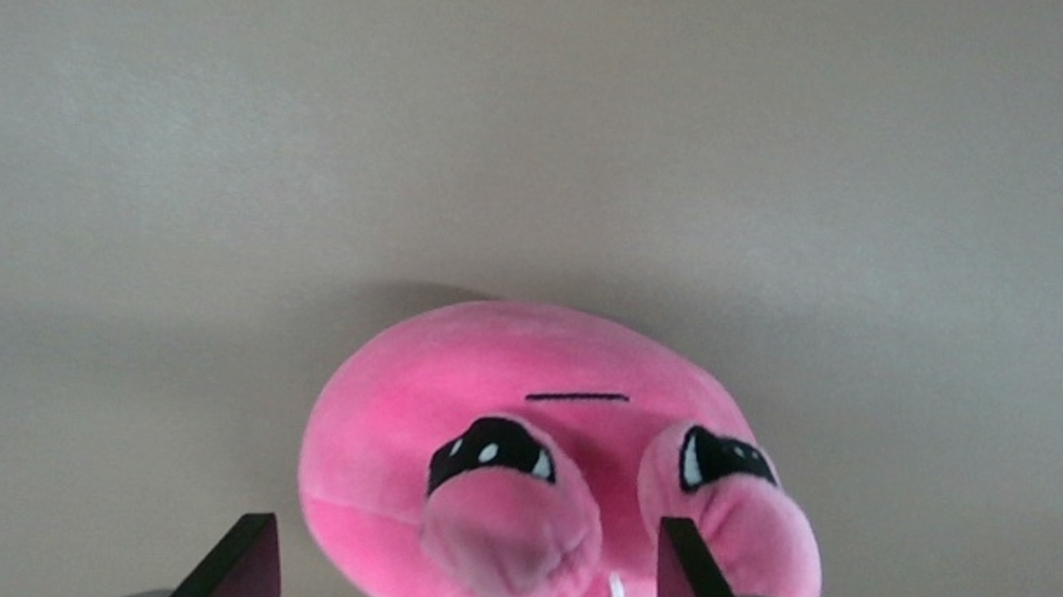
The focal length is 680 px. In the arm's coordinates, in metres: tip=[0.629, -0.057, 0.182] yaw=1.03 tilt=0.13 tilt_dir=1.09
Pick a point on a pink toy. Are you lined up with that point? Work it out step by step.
Pink toy: pixel (501, 447)
Going straight down, the gripper lands at: (463, 527)
Offset right in the picture ~ 0.012 m
Offset up in the picture ~ 0.017 m
Picture right, in the arm's axes = (cos(yaw), sin(yaw)) = (cos(1.03), sin(1.03)) = (0.515, 0.857)
Picture up, in the arm's axes = (-sin(yaw), cos(yaw)) = (-0.857, 0.515)
Move = offset right * picture right + offset up * picture up = 0.012 * (0.515, 0.857) + 0.017 * (-0.857, 0.515) = (-0.008, 0.019) m
Goal = tip + move = (0.629, -0.057) + (-0.008, 0.019) = (0.621, -0.038) m
Distance to move = sqrt((-0.008)**2 + 0.019**2) = 0.021 m
Lined up (within 0.02 m)? 0.021 >= 0.02, so no
